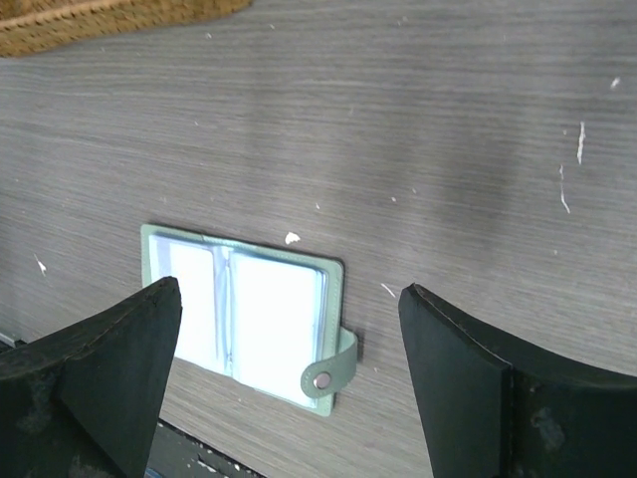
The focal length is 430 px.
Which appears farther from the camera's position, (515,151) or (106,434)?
(515,151)

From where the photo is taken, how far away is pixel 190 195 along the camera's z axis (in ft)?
0.956

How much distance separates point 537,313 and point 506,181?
0.214 ft

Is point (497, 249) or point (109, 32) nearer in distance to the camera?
point (497, 249)

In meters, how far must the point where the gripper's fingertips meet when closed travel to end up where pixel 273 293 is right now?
0.122

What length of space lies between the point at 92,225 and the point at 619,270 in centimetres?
35.5

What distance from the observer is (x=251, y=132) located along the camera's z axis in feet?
0.848

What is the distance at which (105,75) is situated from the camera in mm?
301

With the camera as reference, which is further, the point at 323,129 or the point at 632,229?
the point at 323,129

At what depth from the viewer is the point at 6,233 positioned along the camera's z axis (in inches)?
16.13

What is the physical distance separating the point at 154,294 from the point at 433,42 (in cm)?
16.9

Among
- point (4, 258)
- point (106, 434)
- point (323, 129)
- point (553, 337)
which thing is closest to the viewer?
point (106, 434)

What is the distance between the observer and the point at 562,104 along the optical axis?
0.188 meters

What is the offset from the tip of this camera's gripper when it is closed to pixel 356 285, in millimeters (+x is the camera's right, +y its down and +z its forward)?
(32, 9, 102)

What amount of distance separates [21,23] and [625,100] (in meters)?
0.321

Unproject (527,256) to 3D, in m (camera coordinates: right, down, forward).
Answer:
(0.098, 0.008, 0.208)

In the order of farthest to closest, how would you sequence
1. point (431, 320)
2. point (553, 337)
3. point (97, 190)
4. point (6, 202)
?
point (6, 202) > point (97, 190) > point (553, 337) > point (431, 320)

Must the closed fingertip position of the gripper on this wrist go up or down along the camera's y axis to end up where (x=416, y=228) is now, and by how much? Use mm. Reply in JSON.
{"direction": "up", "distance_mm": 23}

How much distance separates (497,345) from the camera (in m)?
0.091

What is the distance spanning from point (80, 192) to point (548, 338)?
1.133 ft

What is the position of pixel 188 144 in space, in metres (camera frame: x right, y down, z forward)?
(-0.086, -0.062, 0.282)

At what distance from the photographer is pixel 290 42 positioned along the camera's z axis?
0.234 m

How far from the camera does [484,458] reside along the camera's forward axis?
0.084 metres

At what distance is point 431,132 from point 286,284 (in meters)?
0.120

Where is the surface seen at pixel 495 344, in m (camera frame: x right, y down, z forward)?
(0.037, 0.022, 0.092)

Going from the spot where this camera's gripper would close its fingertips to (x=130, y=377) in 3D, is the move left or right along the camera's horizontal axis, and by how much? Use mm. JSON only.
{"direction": "left", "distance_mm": 35}

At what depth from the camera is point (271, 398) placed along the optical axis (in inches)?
11.90
